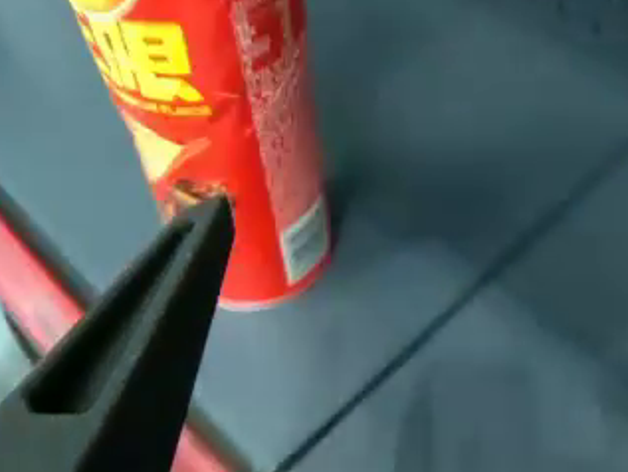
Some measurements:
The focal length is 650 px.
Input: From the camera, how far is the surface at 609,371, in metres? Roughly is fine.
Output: approx. 0.25 m
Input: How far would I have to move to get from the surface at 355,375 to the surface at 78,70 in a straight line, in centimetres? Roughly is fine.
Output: approx. 26 cm
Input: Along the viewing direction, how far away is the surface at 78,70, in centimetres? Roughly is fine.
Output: approx. 41 cm
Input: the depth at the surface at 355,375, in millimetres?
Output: approx. 258 mm
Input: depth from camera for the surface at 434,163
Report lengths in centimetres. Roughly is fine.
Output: approx. 33 cm
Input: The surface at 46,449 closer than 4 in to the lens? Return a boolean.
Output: true
